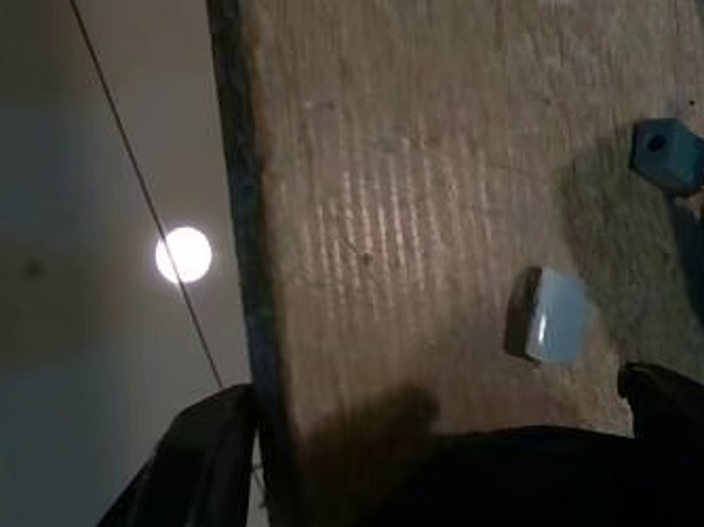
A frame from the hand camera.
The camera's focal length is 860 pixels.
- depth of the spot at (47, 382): 88.1 centimetres
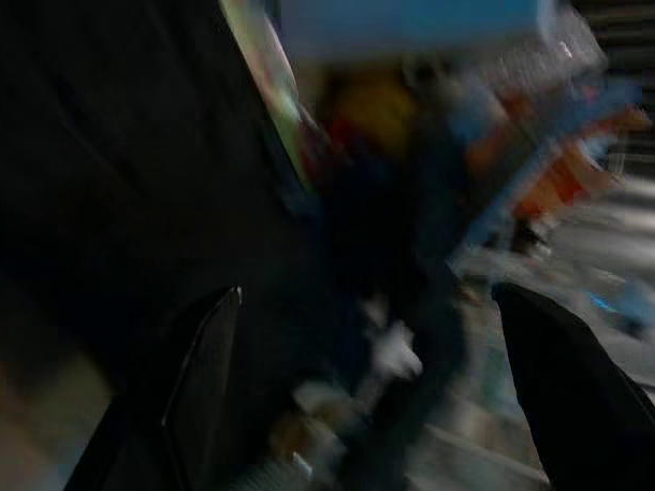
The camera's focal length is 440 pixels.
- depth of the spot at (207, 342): 8.6 centimetres
